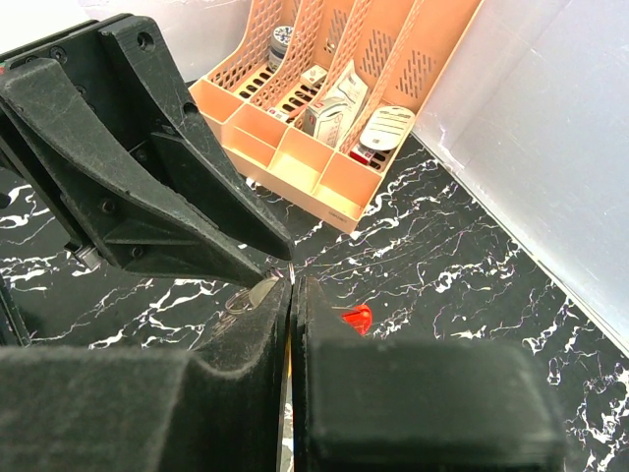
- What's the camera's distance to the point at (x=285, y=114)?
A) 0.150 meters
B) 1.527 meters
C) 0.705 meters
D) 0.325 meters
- C) 0.705 meters
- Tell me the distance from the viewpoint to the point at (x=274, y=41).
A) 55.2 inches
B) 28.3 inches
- B) 28.3 inches
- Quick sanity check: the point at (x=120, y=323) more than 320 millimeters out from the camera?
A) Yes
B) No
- A) Yes
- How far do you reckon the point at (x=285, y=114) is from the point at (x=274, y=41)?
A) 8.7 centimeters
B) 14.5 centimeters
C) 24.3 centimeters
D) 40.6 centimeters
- B) 14.5 centimeters
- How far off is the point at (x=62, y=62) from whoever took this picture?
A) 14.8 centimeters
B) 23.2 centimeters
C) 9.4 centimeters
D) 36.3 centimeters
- A) 14.8 centimeters
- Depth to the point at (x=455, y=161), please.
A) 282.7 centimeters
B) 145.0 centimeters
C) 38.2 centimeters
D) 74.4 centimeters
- D) 74.4 centimeters
